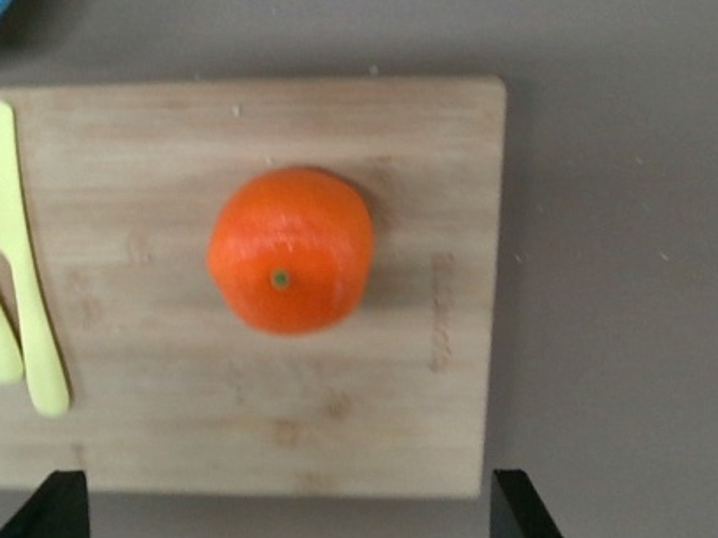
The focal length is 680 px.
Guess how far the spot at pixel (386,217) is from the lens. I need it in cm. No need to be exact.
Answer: 34 cm.
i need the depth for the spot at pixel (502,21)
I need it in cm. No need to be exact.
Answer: 31 cm.
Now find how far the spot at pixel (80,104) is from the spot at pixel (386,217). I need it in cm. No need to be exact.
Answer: 16 cm.
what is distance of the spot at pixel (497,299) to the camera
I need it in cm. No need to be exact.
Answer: 37 cm.
